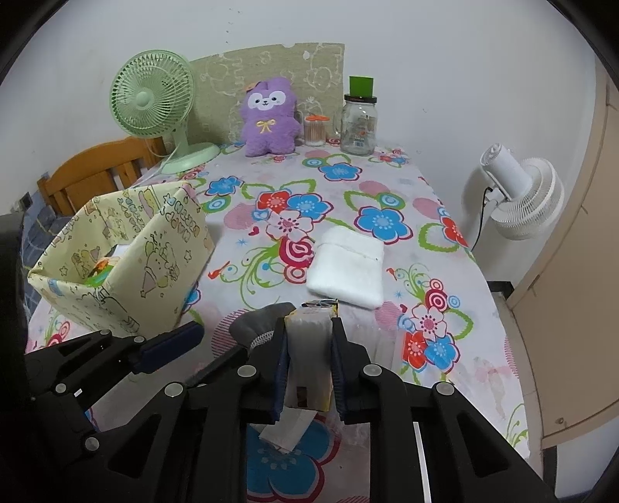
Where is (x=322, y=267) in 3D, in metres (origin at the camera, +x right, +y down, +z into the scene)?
(0.013, 0.003, 0.223)

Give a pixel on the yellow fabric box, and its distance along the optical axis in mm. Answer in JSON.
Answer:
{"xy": [154, 263], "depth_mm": 172}

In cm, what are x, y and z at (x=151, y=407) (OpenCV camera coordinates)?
(-5.1, 4.7, 5.5)

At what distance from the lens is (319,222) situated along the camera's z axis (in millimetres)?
318

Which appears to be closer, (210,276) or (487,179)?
(210,276)

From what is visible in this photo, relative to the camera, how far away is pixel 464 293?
0.747ft

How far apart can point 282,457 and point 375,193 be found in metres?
0.377

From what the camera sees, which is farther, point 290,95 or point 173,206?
point 290,95

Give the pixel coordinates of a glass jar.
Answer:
[358,120]

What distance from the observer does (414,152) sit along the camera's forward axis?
60.6 cm

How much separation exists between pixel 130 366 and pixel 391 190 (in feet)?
1.369

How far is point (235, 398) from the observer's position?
0.216ft

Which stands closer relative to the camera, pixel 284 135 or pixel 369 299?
pixel 369 299

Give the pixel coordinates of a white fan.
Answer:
(518, 194)

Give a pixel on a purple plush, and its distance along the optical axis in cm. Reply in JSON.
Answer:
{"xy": [268, 116], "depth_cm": 46.1}

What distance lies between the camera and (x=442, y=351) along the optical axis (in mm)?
184

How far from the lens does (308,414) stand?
5.81 inches

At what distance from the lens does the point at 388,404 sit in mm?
61

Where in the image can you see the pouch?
[259,321]

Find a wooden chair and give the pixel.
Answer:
[96, 170]

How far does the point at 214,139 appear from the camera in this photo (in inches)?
24.02

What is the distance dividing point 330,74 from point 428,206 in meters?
0.437

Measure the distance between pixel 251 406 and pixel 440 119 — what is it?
30.01 inches
